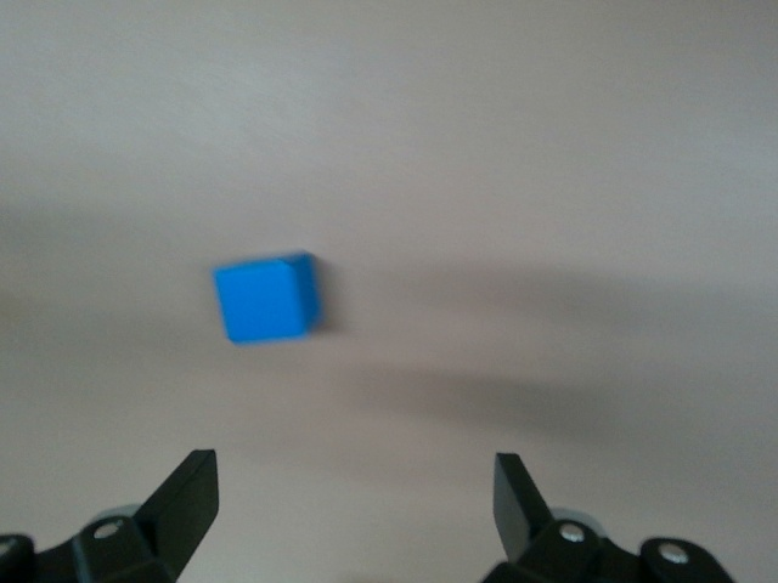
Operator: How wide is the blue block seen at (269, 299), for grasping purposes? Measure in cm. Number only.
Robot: 6.6
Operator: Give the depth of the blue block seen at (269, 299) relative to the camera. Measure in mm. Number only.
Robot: 291
